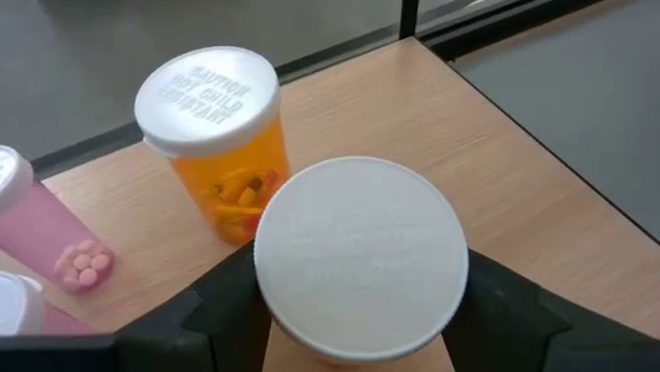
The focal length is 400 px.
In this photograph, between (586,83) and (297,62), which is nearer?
(586,83)

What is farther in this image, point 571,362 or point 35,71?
point 35,71

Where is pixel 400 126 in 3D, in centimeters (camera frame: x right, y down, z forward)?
(3.4, -2.9, 19.7)

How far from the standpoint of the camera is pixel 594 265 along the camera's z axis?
148 mm

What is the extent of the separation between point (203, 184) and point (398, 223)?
7.3cm

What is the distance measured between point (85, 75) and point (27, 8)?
0.865 meters

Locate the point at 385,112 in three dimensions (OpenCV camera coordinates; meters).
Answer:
(0.028, -0.037, 0.203)

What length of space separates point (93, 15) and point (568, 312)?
250.0cm

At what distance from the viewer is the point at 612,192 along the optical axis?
0.221 metres

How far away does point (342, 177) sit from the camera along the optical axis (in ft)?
0.285

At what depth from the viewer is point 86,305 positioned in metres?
0.152

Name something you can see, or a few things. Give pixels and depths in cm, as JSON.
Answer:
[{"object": "white-capped bottle", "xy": [358, 260], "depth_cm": 7.7}, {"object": "pink bottle", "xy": [15, 214], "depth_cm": 11.7}]

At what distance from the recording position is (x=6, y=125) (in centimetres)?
158.7

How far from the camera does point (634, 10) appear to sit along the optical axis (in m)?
0.316

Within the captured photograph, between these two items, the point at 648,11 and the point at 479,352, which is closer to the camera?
the point at 479,352

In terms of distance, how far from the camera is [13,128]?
5.146ft

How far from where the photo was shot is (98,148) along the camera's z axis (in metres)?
1.452

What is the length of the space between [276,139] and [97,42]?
2.166 metres
